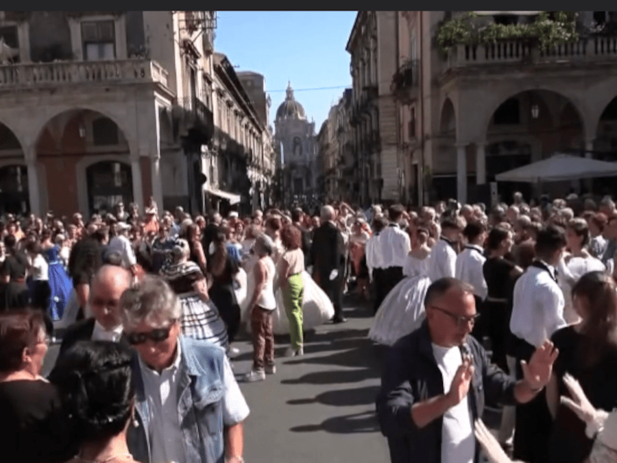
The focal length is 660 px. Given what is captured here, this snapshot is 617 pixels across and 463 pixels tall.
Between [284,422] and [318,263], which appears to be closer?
[284,422]

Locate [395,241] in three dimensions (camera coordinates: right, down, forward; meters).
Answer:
(1.22, 0.14, 9.35)

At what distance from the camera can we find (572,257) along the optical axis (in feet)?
18.9

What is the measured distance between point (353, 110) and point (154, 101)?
30.2m

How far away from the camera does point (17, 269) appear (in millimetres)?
7638

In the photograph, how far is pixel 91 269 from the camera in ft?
18.9

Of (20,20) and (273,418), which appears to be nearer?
(273,418)

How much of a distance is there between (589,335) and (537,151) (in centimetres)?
2218

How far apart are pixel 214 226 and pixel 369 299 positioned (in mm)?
4127

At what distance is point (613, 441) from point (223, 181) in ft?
123

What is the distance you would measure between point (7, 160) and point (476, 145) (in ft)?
55.2

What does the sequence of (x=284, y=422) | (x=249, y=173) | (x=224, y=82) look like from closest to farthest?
(x=284, y=422), (x=224, y=82), (x=249, y=173)

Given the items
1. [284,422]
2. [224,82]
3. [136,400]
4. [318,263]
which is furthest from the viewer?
[224,82]

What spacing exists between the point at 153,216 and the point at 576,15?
16232 mm

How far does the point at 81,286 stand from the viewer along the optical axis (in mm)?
5455

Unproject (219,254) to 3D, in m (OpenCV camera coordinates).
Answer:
(-1.01, 0.26, 7.44)

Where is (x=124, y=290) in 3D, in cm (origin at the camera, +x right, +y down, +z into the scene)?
(-93, 30, 330)

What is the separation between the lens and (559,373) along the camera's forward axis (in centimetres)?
359

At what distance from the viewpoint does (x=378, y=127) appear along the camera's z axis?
3663 cm

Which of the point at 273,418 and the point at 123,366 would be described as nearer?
the point at 123,366

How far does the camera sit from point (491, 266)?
5.93 metres

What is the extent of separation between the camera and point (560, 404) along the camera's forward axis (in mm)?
3546

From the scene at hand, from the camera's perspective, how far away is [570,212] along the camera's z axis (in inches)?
332
